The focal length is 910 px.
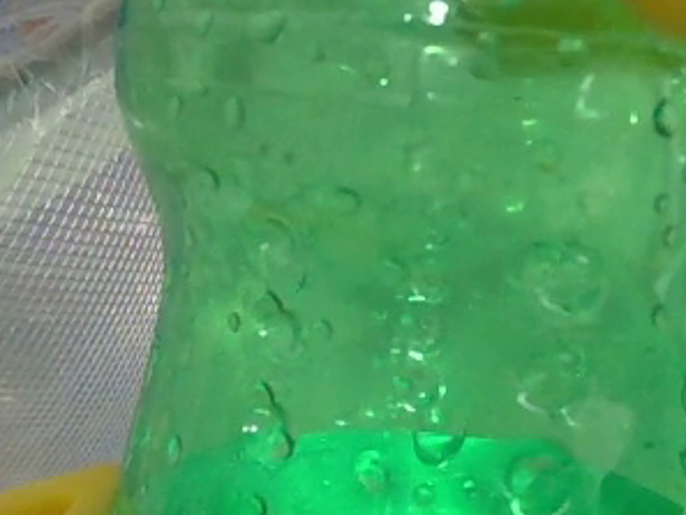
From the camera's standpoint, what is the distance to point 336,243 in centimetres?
6.2

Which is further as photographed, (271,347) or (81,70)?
(81,70)

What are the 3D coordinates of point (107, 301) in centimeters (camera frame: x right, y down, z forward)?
(-5.7, 1.1, 22.9)

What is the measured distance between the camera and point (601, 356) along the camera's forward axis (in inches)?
2.34

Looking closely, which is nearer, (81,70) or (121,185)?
(81,70)

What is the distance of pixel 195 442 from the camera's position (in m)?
0.066

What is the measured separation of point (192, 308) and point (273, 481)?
0.015 metres

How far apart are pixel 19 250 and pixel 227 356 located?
138 mm

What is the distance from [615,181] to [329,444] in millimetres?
26

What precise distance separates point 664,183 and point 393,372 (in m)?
0.022

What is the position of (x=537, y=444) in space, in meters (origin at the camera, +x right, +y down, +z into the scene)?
(0.013, 0.012, 0.059)

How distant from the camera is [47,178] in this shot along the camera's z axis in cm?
16.1

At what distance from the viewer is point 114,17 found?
15.4cm

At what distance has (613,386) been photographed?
6.0cm

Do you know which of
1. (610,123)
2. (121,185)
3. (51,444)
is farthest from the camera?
(51,444)

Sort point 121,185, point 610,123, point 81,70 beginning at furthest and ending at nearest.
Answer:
1. point 121,185
2. point 81,70
3. point 610,123

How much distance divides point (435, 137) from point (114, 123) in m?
0.117

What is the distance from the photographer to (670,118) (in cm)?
5.8

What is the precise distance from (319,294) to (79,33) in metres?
0.105

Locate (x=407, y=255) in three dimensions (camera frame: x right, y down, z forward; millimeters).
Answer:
(4, 0, 60)

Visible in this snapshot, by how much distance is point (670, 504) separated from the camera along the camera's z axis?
0.061 meters

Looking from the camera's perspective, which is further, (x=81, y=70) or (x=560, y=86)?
(x=81, y=70)

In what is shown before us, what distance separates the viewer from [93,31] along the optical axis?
0.498 feet
